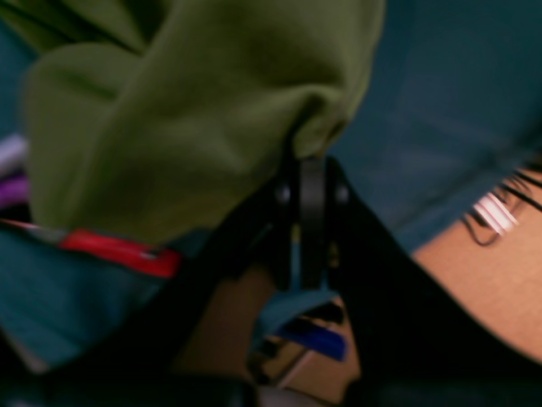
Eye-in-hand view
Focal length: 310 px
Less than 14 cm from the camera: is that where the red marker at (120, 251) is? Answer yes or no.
no
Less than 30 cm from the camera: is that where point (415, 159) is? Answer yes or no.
yes
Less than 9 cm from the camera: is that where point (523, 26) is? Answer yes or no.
no
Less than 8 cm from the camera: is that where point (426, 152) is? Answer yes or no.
no
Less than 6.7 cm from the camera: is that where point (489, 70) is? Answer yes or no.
no
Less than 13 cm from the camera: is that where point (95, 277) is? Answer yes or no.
no
